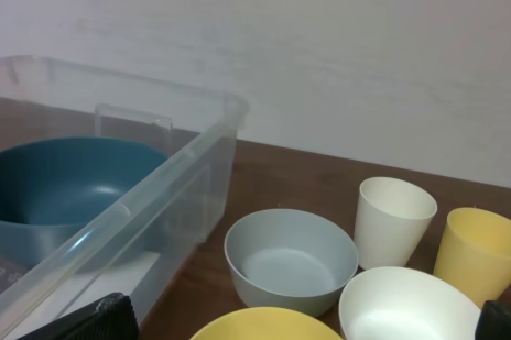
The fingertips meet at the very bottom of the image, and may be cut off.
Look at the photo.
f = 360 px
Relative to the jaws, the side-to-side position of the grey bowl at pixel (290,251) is 1.3 centimetres to the left.
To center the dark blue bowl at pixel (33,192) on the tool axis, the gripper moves 26.5 centimetres to the left and 7.0 centimetres down.
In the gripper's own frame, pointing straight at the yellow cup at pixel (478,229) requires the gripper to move down.
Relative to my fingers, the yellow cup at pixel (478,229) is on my right.
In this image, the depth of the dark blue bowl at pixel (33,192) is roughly 34.9 centimetres.
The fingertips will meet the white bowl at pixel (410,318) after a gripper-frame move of 9.7 centimetres to the right, 16.0 centimetres down and 17.4 centimetres forward.
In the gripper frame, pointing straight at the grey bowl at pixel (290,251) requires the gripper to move down.
